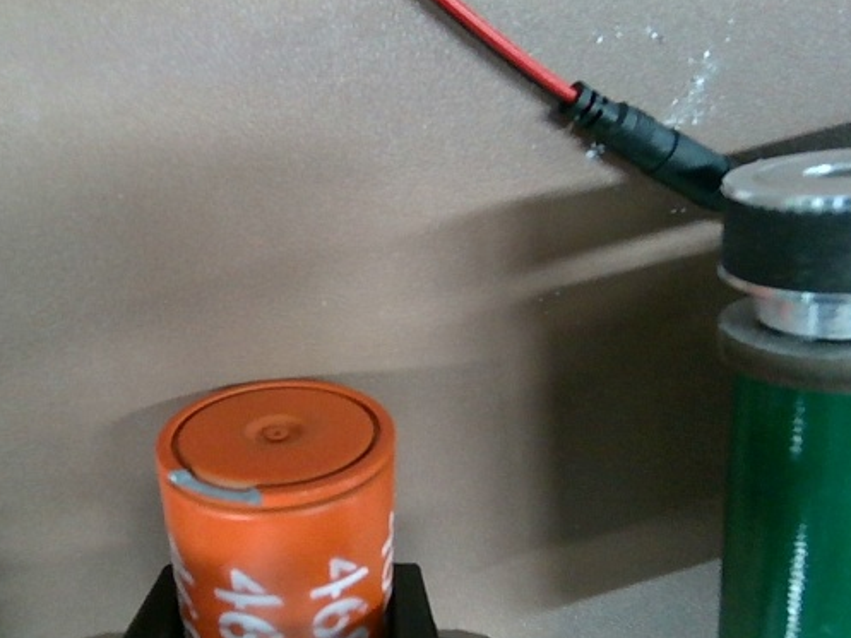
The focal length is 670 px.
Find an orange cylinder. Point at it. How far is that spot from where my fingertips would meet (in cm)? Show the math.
Where the fingertips would meet: at (292, 600), depth ≈ 16.4 cm
Orange cylinder: at (273, 469), depth ≈ 11.9 cm
Ahead = object depth − fingertip depth = 11.9 − 16.4 = -4.5 cm
Right of the fingertips ≈ -0.1 cm
Down from the fingertips ≈ -4.1 cm
Distance = √(ahead² + right² + down²) = √((-4.5)² + (-0.1)² + (-4.1)²) = 6.1 cm
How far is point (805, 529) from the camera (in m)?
0.100
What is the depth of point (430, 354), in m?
0.152
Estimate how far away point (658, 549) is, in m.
0.187
